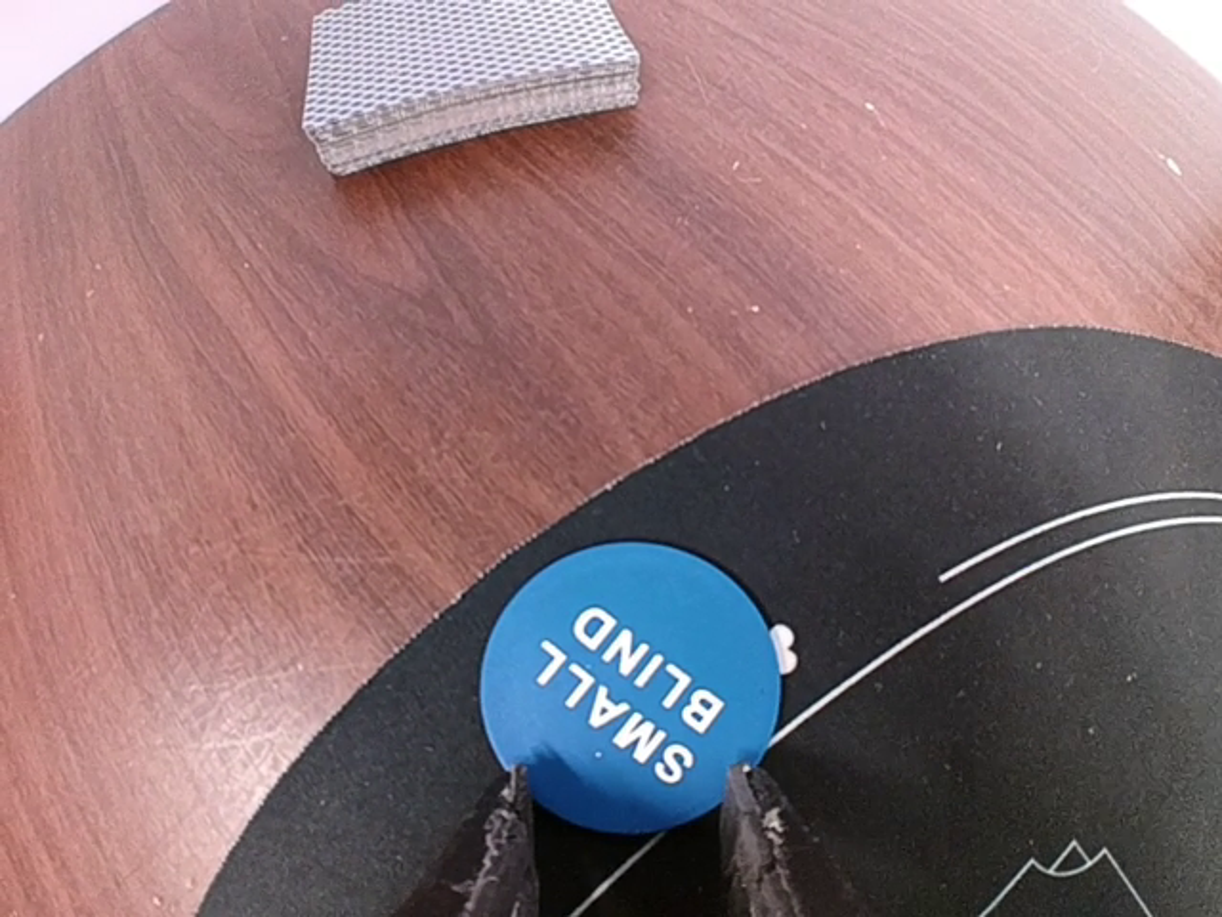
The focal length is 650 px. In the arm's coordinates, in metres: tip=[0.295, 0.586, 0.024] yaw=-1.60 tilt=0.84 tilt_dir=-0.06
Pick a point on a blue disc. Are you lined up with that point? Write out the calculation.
Blue disc: pixel (631, 682)
Spot straight below the gripper: (631, 801)
Error right in the image ≈ 0.000 m
Error up in the image ≈ 0.020 m
Image right, in the arm's axes = (cos(yaw), sin(yaw)) = (cos(-1.60), sin(-1.60)) = (-0.029, -1.000)
Image up, in the arm's axes = (-sin(yaw), cos(yaw)) = (1.000, -0.029)
Move = error right × image right + error up × image up = 0.000 × (-0.029, -1.000) + 0.020 × (1.000, -0.029) = (0.020, -0.001) m
Target = tip + move = (0.295, 0.586) + (0.020, -0.001) = (0.315, 0.585) m
Length of the move = √(0.020² + (-0.001)²) = 0.02002 m
Lined up (within 0.02 m)? 0.02002 ≥ 0.02, so no
